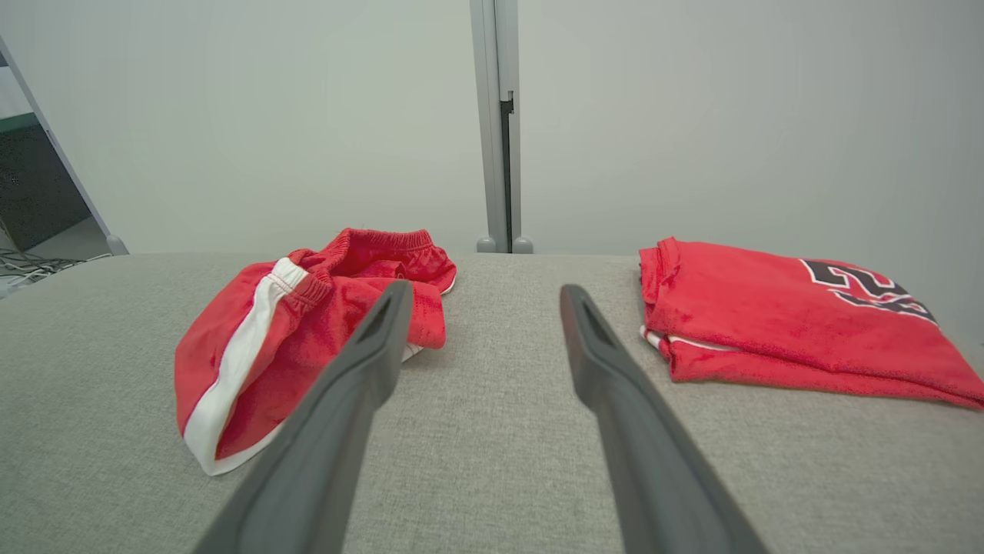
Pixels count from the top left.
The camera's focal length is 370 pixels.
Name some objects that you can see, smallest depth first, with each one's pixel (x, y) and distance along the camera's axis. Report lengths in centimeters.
1. folded red garment: [246, 362], 19.5 cm
2. folded red garment: [714, 312], 26.9 cm

